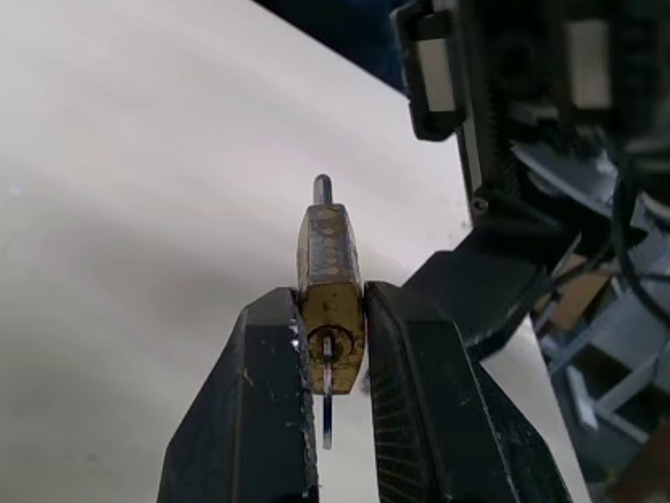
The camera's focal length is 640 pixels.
> Is the surface at <339, 213> out past 0.2 m from the camera? Write 1 for yes and 0 for no.
0
> Distance of the brass padlock at <330, 287> from the lens?
0.100 m
> How far away does the surface at <221, 415> sit from the point where this was shot?
0.067 m
> distance camera the surface at <310, 232>
0.112 m
> Give me the range from the camera to the surface at <132, 179>.
0.272 m
> Not the pixel distance, the real one: how far is the surface at <310, 232> from the brass padlock at <330, 287>?
0.015 m
> Pick the nearer of the surface at <625, 16> and the surface at <422, 47>.
The surface at <625, 16>
